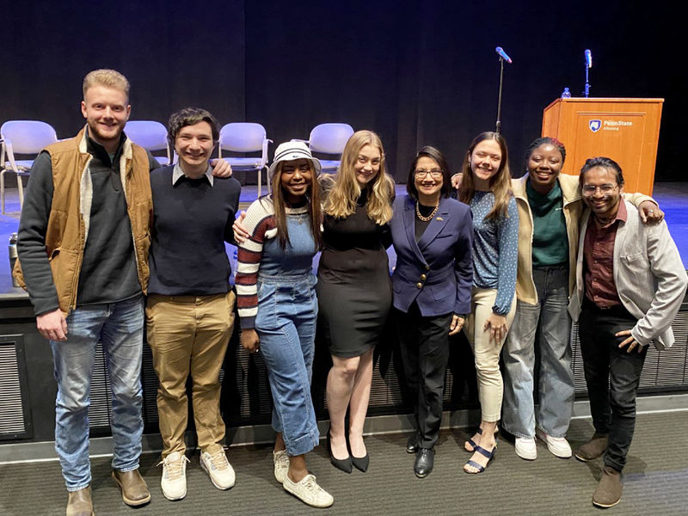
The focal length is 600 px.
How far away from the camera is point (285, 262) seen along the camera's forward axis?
2336mm

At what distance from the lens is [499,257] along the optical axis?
2.59 m

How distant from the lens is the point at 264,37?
7195 mm

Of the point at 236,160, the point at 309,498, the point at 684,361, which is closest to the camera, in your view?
the point at 309,498

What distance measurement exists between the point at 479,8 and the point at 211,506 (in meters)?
6.83

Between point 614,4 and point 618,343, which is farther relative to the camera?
point 614,4

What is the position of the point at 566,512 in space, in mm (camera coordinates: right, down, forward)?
(893, 1024, 2418)

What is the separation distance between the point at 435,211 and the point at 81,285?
1387mm

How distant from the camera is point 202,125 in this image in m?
2.18

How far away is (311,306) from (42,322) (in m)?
0.97

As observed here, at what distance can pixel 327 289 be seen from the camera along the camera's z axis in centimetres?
247

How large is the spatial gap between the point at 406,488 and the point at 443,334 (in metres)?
0.67

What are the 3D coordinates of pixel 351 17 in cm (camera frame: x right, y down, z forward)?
(9, -293, 733)

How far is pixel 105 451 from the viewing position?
2.84m

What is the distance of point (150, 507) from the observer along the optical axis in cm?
242

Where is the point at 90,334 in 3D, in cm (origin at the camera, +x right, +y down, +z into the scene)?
(-91, 28, 217)

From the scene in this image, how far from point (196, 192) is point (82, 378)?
0.80 meters

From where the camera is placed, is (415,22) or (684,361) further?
(415,22)

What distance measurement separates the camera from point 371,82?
7582 millimetres

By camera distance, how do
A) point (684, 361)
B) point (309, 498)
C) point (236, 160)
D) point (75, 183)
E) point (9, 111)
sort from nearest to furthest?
point (75, 183)
point (309, 498)
point (684, 361)
point (236, 160)
point (9, 111)

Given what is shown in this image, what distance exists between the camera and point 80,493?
2346mm

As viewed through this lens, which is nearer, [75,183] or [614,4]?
[75,183]

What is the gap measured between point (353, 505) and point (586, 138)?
3049 millimetres
